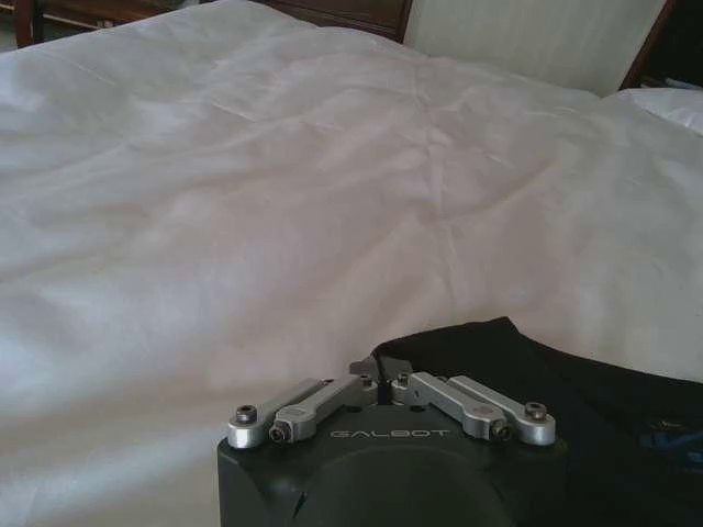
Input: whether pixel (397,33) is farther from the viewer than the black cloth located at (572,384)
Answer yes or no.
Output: Yes
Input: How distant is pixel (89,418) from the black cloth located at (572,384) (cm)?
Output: About 23.8 cm
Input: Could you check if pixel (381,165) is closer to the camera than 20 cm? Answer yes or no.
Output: No
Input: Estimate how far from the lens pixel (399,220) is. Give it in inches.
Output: About 14.2 in
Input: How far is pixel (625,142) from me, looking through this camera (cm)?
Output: About 72.8 cm
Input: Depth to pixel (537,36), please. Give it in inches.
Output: About 111.5 in
